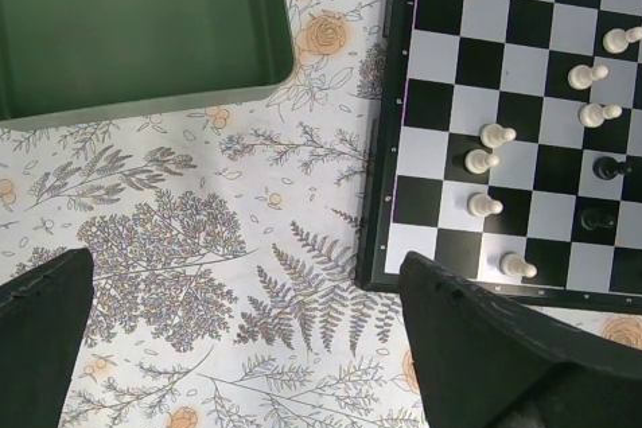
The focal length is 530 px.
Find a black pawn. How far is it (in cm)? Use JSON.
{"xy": [607, 168], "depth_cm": 35.1}
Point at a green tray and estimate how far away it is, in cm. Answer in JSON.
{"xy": [51, 47], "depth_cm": 33.4}
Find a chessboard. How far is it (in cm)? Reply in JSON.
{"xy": [487, 34], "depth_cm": 34.5}
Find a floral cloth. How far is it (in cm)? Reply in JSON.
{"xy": [245, 382], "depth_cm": 35.3}
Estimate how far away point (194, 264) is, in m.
0.348
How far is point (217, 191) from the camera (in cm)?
34.8
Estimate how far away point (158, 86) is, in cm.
34.0
